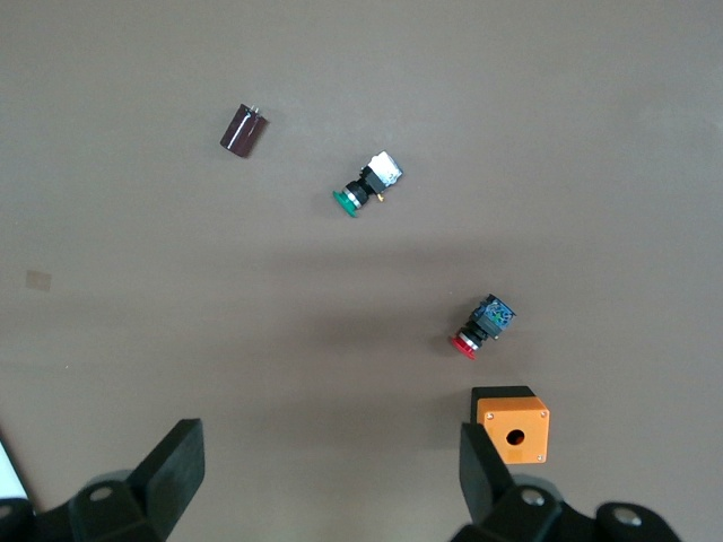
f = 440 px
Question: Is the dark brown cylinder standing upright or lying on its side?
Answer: It is lying on its side.

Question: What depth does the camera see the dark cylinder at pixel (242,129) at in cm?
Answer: 47.6cm

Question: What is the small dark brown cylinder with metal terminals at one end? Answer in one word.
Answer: Capacitor

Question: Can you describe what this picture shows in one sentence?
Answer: A plain greyish surface holds a dark cylindrical component, two small push buttons with green and red caps, and an orange and black box with a hole in it, with black gripper fingers at the bottom edge.

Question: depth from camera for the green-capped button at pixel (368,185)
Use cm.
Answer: 49.0cm

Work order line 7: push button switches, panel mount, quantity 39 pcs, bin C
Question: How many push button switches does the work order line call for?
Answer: It calls for 39 pcs.

